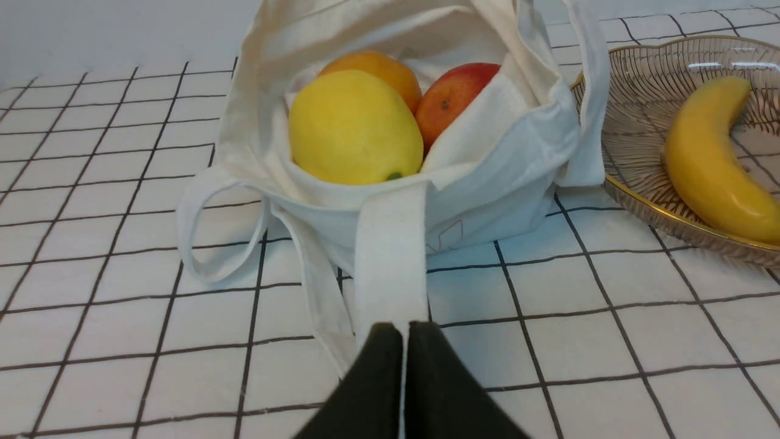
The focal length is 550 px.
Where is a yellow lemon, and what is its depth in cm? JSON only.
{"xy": [356, 138], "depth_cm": 25.6}
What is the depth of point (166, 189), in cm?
38.5
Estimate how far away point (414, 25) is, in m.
0.36
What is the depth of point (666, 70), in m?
0.42
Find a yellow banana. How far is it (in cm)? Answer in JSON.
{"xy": [719, 191], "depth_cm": 31.6}
